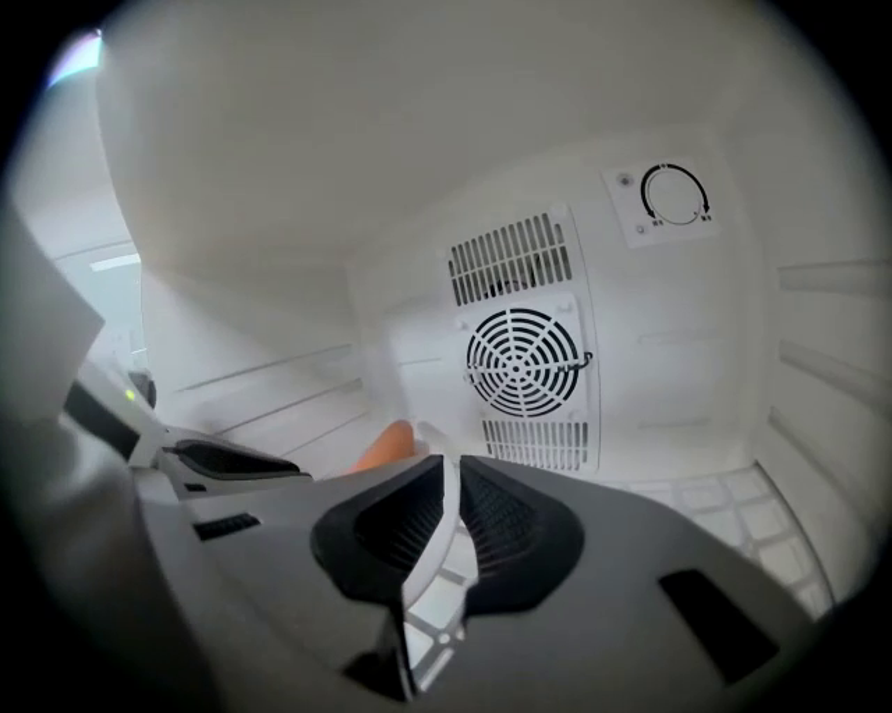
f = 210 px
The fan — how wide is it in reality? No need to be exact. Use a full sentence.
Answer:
Side to side, the width of the fan is about 0.08 m.
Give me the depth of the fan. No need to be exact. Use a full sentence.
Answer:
In camera coordinates, the fan has a depth of 0.14 m.
